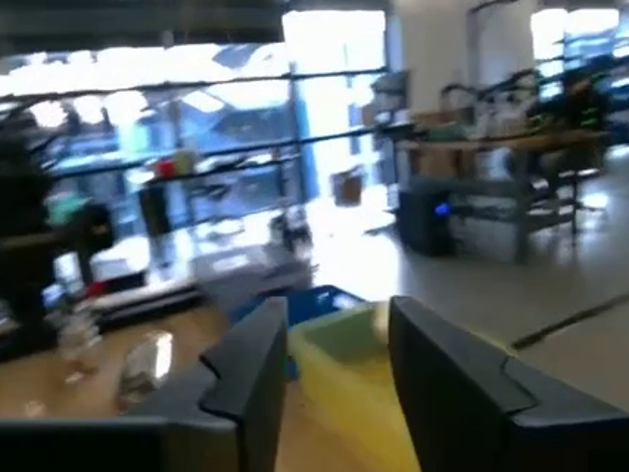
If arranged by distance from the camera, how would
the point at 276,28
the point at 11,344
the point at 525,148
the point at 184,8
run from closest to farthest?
the point at 11,344 → the point at 525,148 → the point at 184,8 → the point at 276,28

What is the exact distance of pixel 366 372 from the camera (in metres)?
0.514

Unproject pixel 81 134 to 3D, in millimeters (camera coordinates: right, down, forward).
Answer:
(-1858, -805, 3779)

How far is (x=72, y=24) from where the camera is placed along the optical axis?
3.582 meters

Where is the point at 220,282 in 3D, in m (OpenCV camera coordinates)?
(-0.149, 0.073, 0.755)

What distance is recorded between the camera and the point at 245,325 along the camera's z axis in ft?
0.289

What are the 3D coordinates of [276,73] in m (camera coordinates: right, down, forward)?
(-0.348, -1.466, 4.331)

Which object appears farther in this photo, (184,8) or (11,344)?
(184,8)

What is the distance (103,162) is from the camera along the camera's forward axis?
3.863 meters

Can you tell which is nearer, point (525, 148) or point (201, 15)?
point (525, 148)

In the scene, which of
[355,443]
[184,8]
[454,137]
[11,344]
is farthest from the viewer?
[184,8]

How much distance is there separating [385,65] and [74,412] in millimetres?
4592

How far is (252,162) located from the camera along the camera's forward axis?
4.382m

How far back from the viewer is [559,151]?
3.534 metres

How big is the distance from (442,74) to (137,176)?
2635 mm

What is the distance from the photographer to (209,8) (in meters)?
4.017

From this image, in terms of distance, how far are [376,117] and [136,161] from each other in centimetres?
203.5

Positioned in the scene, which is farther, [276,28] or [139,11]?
[276,28]

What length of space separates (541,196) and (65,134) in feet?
12.091

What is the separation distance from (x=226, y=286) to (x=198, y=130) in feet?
12.006

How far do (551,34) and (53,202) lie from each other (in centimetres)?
430.6

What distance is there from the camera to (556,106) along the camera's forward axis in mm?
3431

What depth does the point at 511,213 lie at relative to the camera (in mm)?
3410
